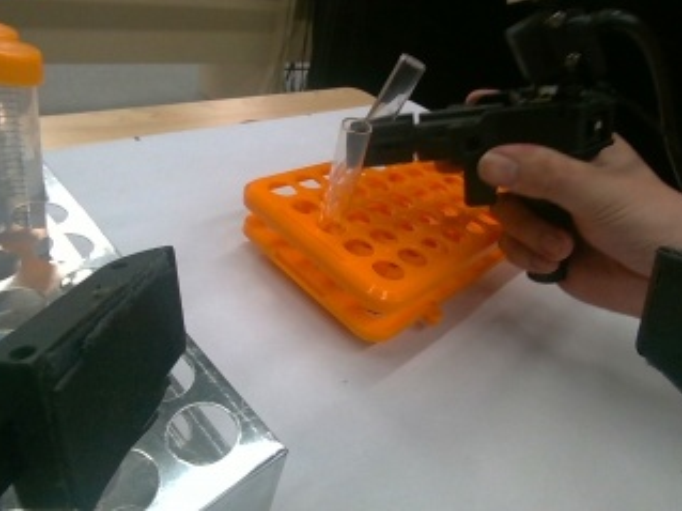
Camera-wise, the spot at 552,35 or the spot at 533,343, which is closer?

the spot at 552,35

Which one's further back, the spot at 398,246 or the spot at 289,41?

the spot at 289,41

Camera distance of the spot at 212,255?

30.2cm

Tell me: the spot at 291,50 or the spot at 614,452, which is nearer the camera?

the spot at 614,452

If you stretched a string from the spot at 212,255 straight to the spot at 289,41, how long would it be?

171.3cm

